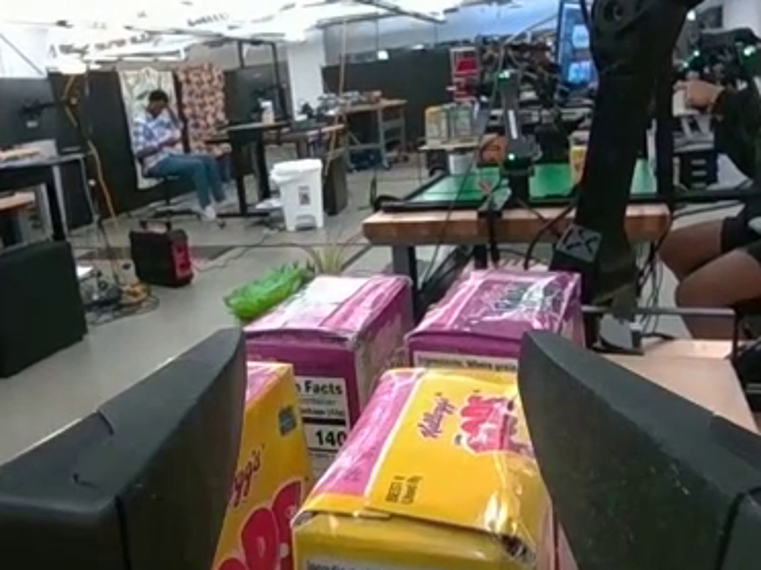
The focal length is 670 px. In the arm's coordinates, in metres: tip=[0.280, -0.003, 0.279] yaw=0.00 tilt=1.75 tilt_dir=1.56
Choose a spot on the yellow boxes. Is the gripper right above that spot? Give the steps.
Yellow boxes: pixel (440, 485)
Going straight down, the gripper lands at: (405, 520)
Error right in the image ≈ 0.008 m
Error up in the image ≈ 0.008 m
Image right, in the arm's axes = (cos(yaw), sin(yaw)) = (cos(0.00), sin(0.00)) = (1.000, 0.000)
Image up, in the arm's axes = (-sin(yaw), cos(yaw)) = (0.000, 1.000)
Move = error right × image right + error up × image up = 0.008 × (1.000, 0.000) + 0.008 × (0.000, 1.000) = (0.008, 0.008) m
Goal = tip + move = (0.280, -0.003) + (0.008, 0.008) = (0.288, 0.005) m
Length of the move = √(0.008² + 0.008²) = 0.011 m
Lined up (within 0.02 m)? 0.011 < 0.02, so yes
